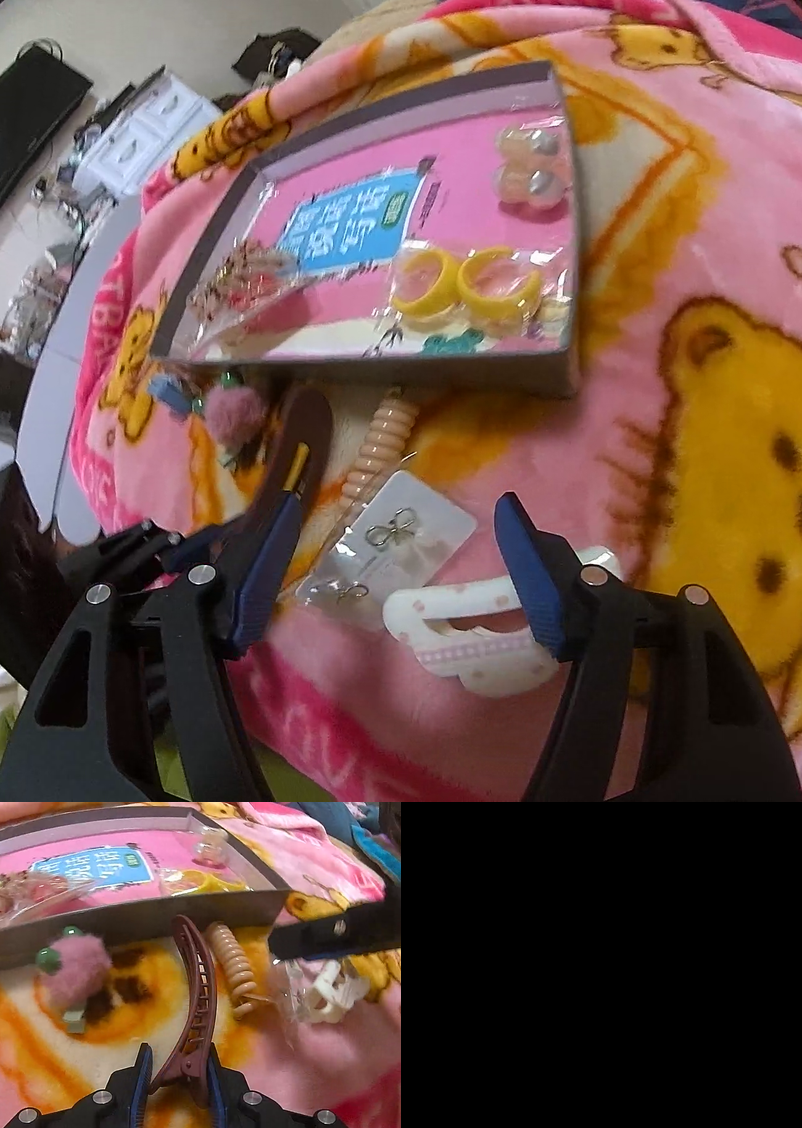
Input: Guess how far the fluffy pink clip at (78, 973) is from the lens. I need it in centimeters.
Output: 11.4
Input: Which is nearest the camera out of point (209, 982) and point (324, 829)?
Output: point (209, 982)
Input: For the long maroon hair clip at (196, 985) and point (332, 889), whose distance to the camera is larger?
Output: point (332, 889)
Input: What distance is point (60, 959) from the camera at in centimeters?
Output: 11.1
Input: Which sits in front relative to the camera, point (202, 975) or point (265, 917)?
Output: point (202, 975)
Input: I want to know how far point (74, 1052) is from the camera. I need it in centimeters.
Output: 11.1
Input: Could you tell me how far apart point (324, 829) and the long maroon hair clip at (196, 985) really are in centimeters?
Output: 63.2
